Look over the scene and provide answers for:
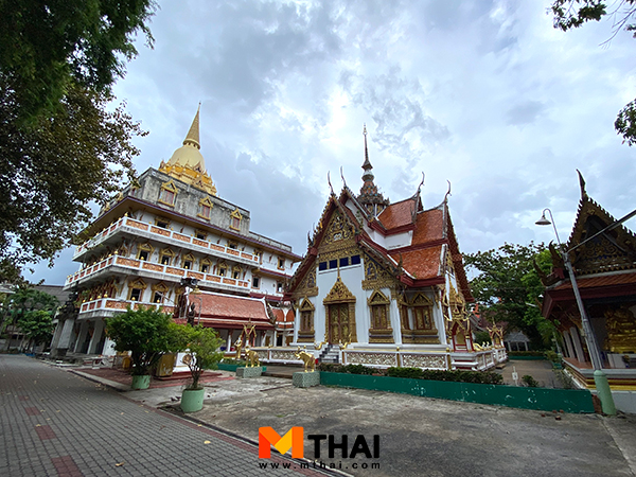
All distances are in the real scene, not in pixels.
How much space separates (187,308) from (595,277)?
698 inches

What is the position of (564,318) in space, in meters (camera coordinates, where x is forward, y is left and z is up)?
(8.94, -7.62, -2.47)

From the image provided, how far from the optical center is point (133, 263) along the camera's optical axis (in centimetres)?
2093

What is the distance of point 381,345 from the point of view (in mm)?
13868

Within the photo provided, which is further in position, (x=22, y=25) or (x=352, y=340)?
(x=352, y=340)

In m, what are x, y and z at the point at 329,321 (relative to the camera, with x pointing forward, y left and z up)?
(16.31, -0.64, -4.67)

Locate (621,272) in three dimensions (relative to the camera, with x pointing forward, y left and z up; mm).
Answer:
(6835, -7181, -816)

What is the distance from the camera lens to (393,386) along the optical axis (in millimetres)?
9589

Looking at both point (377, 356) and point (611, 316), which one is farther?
point (377, 356)

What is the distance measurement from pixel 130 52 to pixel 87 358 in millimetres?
23604

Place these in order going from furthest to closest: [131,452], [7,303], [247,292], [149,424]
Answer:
[7,303] > [247,292] > [149,424] > [131,452]

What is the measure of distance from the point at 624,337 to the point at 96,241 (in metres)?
30.5

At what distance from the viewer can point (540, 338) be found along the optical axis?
25.5m

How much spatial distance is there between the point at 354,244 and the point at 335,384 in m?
7.82

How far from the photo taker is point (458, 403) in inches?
313

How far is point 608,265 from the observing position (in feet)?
23.1

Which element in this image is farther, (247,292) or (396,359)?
(247,292)

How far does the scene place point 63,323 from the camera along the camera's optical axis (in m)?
27.8

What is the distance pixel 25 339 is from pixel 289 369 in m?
56.9

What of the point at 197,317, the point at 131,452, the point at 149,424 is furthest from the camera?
the point at 197,317

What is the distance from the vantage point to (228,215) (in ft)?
103

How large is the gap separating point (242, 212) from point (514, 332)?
33741mm

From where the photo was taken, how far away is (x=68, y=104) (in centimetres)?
909
